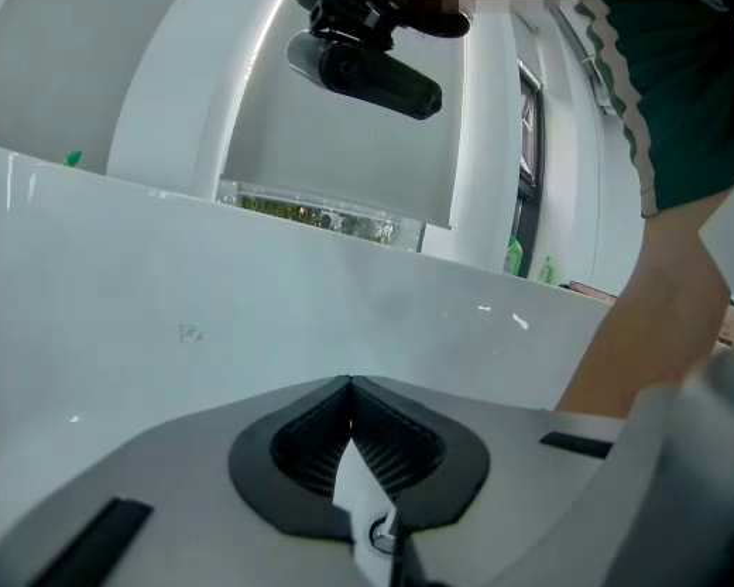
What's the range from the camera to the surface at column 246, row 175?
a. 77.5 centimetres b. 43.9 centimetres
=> b
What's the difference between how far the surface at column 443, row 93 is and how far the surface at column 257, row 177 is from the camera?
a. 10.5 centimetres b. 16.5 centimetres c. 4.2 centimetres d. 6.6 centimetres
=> a
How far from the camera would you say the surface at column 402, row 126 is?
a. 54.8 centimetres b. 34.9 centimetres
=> a
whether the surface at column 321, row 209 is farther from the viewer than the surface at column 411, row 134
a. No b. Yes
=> b
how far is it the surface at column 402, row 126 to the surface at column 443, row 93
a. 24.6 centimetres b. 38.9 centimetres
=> a
